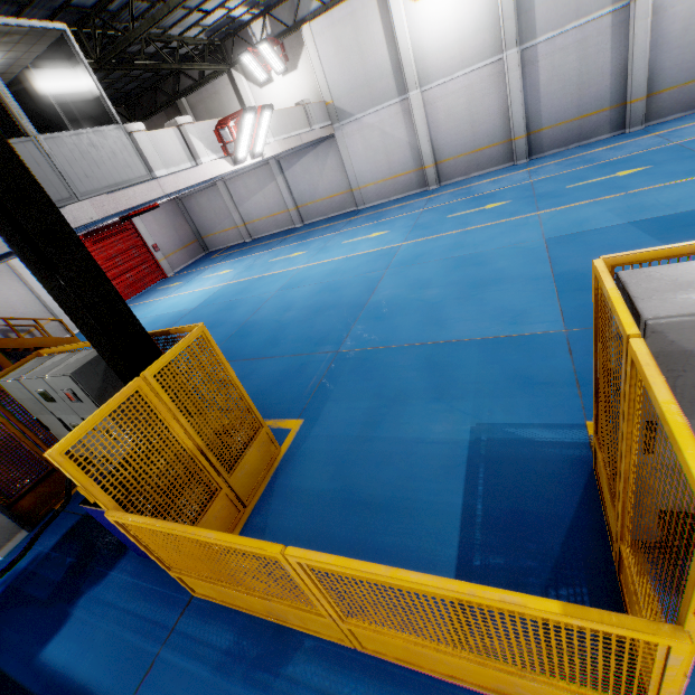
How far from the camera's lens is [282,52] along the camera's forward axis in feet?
53.5

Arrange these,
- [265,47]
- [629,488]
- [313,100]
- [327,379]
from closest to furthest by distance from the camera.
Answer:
[629,488], [327,379], [265,47], [313,100]

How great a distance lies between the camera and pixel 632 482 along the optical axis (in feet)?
7.05

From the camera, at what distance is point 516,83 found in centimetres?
1410

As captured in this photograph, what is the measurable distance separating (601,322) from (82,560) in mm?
6710

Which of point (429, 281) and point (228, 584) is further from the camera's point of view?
point (429, 281)

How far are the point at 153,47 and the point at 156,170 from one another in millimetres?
11107

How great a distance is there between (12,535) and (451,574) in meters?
6.62

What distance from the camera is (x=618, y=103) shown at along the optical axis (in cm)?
1363

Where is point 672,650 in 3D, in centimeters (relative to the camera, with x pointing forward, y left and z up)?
(146, -133, -124)

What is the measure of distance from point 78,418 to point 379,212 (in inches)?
590

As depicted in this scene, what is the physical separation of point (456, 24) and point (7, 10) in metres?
14.5

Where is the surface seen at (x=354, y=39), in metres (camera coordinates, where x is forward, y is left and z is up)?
(15.20, -0.28, 13.17)

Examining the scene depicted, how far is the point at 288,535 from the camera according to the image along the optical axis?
4.16m

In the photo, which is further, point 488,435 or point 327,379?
point 327,379

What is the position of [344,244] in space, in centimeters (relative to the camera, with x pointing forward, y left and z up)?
(1427, 14, 412)

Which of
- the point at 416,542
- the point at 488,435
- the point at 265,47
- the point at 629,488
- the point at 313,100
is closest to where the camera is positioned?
the point at 629,488

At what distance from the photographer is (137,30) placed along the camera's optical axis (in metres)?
10.7

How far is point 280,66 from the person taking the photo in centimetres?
1646

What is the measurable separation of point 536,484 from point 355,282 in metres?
7.57

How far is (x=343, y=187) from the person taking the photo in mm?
19241

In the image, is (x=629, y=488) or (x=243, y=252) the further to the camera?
(x=243, y=252)

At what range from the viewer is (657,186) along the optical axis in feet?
28.7
